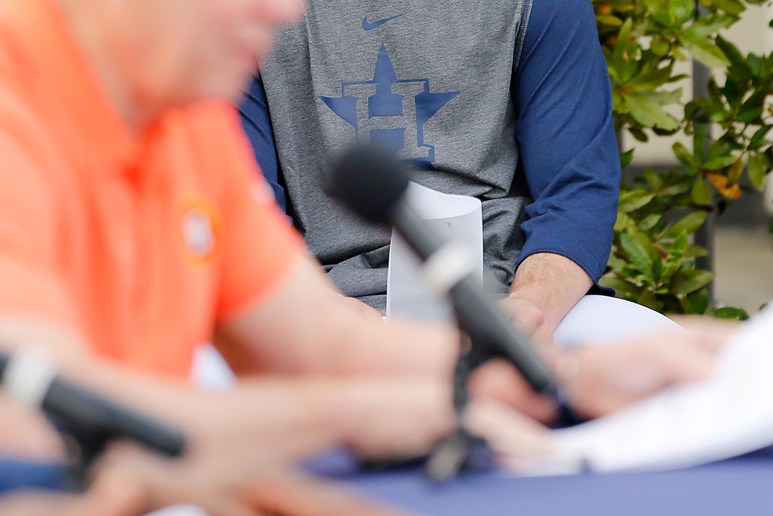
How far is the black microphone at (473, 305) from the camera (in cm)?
663.4
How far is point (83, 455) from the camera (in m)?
5.415
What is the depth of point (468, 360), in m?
6.558
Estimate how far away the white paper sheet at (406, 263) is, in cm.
863.0
